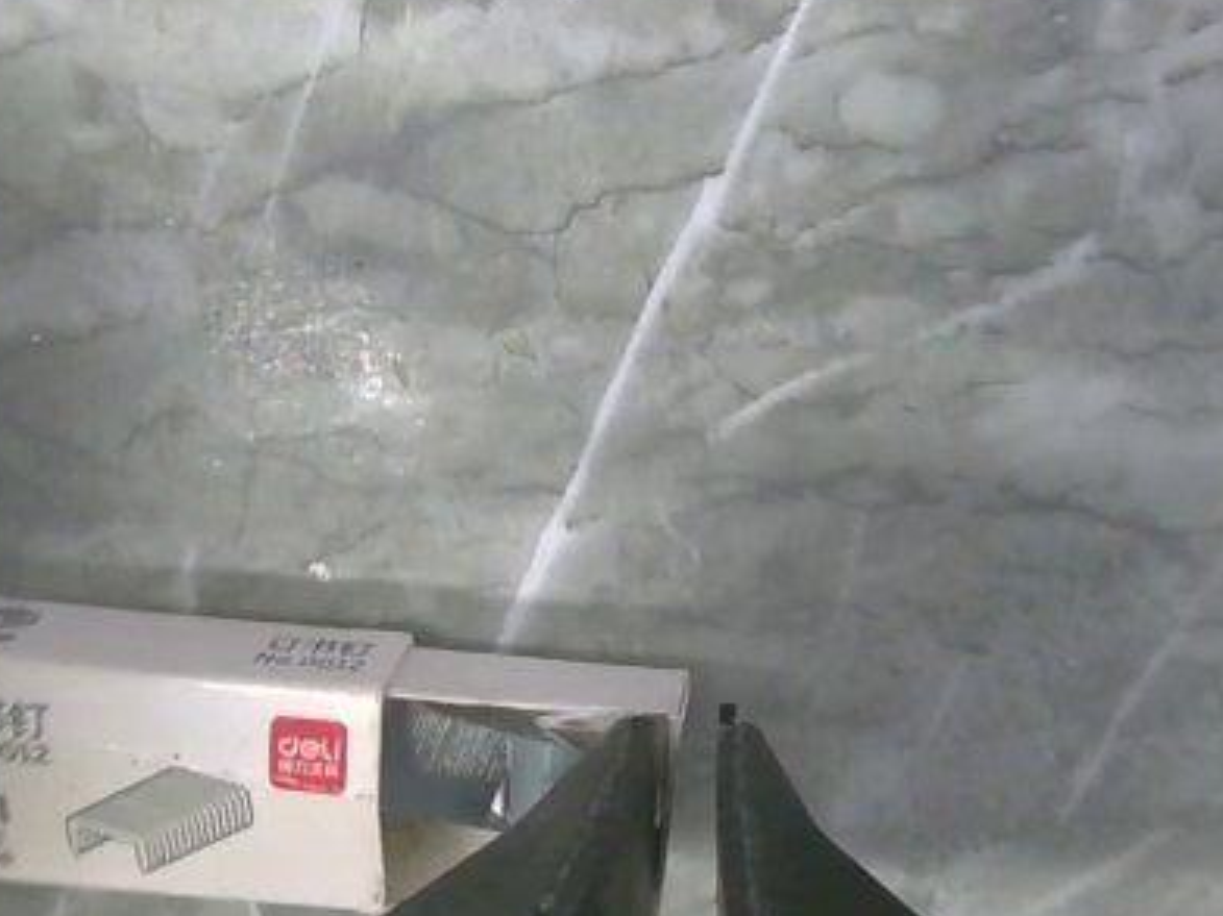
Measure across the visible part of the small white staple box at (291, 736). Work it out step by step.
Physical size ≈ 3.2 cm
Edges: (278, 901), (301, 627)
Size in pixels = √((301 - 278)² + (901 - 627)²) = 275 px
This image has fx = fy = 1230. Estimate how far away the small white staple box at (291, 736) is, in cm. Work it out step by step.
Distance from the camera = focal length · physical size / size in pixels = 1230 · 3.2 / 275 = 14.3 cm
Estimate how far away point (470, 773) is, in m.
0.14
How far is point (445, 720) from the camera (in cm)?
14.0
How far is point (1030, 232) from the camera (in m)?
0.13
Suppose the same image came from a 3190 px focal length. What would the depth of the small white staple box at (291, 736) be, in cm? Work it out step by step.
Distance from the camera = focal length · physical size / size in pixels = 3190 · 3.2 / 275 = 37.1 cm
